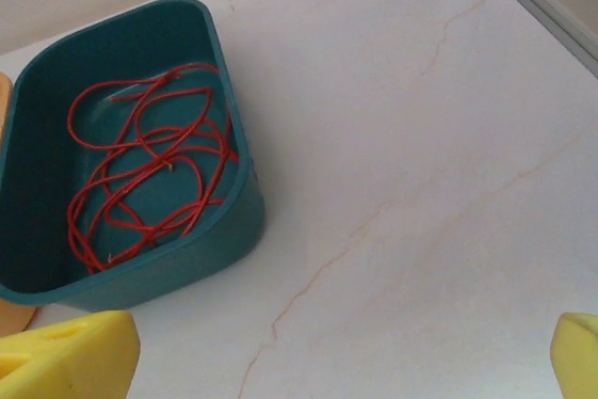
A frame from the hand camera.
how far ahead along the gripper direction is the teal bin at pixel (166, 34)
31.6 cm
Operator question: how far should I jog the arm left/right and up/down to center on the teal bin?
left by 15.6 cm; up by 2.5 cm
